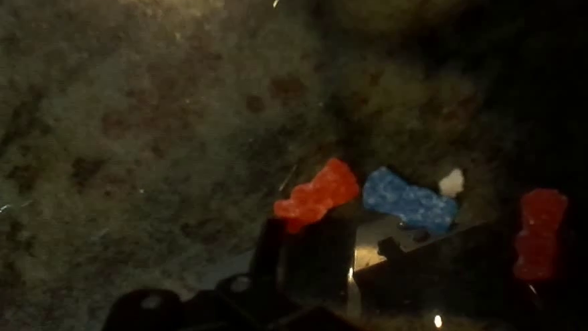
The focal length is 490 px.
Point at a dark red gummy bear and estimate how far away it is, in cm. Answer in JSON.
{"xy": [541, 234], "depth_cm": 15.3}
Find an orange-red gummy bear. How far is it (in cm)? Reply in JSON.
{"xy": [321, 191], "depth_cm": 15.4}
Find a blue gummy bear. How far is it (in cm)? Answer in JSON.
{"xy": [407, 199], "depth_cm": 15.6}
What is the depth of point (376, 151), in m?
0.15
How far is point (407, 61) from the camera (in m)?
0.14
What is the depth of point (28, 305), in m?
0.19
